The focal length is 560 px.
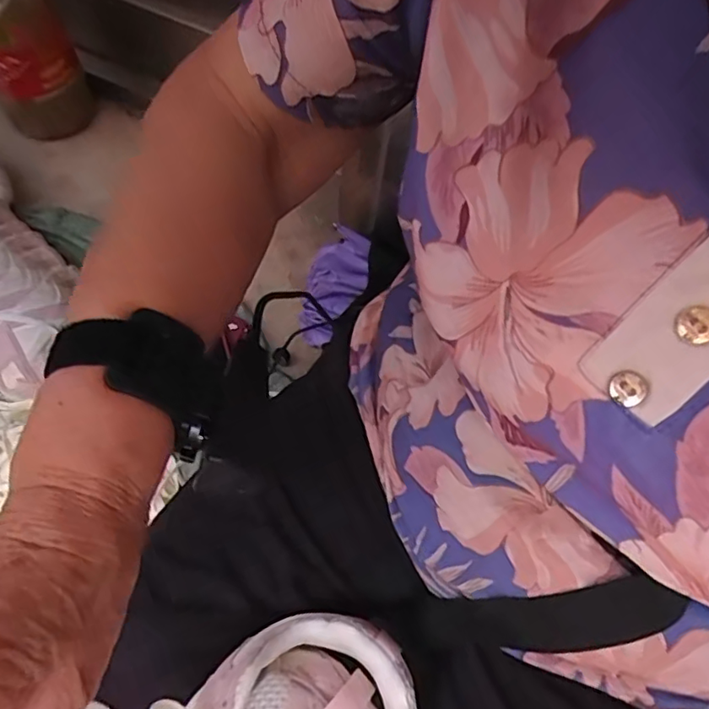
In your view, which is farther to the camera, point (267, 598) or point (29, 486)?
point (267, 598)

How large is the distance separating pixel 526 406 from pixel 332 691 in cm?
19.7

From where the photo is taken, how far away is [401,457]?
1.080ft

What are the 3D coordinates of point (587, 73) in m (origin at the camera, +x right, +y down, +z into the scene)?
(0.077, -0.092, 0.182)

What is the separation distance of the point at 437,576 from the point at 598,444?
0.16m

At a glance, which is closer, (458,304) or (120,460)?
(120,460)

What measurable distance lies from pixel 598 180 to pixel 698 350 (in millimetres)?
66

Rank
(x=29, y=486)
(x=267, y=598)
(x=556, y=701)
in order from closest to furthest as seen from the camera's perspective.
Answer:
(x=29, y=486), (x=556, y=701), (x=267, y=598)

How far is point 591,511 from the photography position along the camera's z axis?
0.778 ft

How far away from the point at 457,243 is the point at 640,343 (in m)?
0.08

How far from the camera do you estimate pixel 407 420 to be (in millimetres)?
317

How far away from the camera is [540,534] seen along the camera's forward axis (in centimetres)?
26.2

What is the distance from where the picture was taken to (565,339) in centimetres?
20.5

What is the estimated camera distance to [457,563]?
321 millimetres

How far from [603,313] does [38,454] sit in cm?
20.7

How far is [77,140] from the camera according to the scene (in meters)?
1.06

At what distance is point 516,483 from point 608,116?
166mm

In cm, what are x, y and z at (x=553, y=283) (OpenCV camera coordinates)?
(7.3, -2.6, 20.4)

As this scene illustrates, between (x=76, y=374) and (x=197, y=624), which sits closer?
(x=76, y=374)

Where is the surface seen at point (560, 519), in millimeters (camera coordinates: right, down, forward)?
(96, 77, 261)

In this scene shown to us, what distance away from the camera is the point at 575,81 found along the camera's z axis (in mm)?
184

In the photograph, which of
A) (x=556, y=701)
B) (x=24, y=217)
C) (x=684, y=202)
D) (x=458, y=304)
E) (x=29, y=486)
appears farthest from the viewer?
(x=24, y=217)

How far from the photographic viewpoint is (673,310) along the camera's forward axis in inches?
7.25
